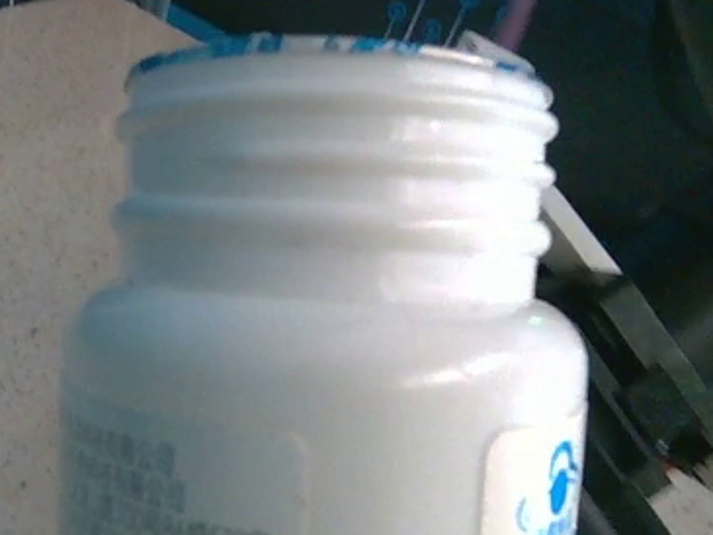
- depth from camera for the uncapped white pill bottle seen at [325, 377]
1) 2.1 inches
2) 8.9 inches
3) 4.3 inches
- 1) 2.1 inches
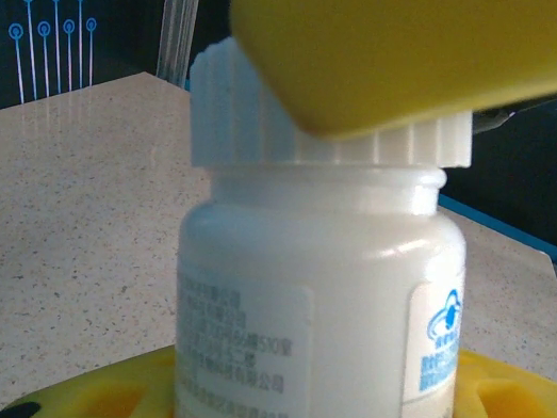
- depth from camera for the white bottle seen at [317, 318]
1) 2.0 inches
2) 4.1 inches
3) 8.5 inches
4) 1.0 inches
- 1) 2.0 inches
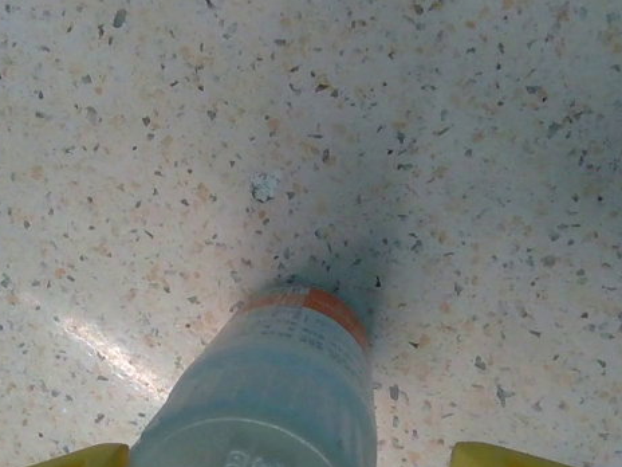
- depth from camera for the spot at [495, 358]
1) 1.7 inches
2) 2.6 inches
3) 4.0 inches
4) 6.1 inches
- 4) 6.1 inches
